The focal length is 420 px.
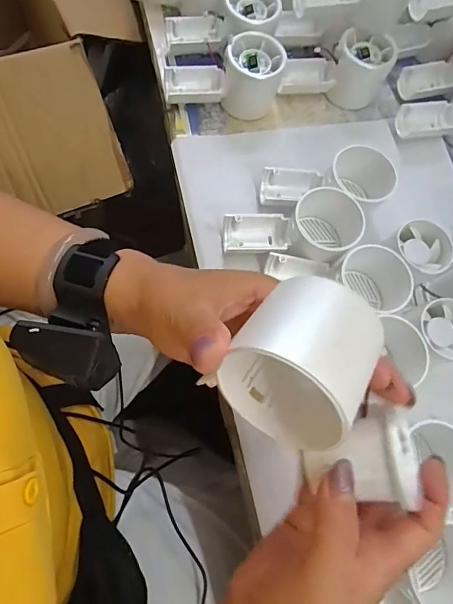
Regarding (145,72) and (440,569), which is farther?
(145,72)

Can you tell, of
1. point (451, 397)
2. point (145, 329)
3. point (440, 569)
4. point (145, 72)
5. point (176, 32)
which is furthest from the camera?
point (145, 72)

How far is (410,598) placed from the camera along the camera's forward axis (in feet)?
0.985

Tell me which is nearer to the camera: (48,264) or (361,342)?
(361,342)

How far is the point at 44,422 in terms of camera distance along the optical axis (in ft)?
1.040

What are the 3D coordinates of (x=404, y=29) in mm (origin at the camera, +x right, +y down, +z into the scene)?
(200, -308, 478)

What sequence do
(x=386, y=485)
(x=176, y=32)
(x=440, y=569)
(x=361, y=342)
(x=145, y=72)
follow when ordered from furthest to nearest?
(x=145, y=72) → (x=176, y=32) → (x=440, y=569) → (x=386, y=485) → (x=361, y=342)

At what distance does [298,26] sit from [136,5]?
18.3cm

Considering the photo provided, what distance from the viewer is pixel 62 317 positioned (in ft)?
0.867

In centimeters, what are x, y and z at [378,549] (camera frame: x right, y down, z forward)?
(8.0, 13.0, 23.0)

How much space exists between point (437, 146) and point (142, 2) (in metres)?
0.361

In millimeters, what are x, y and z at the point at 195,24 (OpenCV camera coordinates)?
(-33, -286, 428)

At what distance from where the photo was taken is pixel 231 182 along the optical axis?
41.6cm

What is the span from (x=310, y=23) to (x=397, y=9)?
9.1cm

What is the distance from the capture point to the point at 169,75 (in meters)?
0.414

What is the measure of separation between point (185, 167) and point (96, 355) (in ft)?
0.782

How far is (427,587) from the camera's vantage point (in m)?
0.322

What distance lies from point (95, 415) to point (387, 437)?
0.952 ft

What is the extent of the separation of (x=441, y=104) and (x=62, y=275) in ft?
1.399

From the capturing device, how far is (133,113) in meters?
0.870

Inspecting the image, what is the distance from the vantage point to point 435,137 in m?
0.460

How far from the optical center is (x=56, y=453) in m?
0.321

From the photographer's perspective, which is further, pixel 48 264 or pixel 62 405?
pixel 62 405
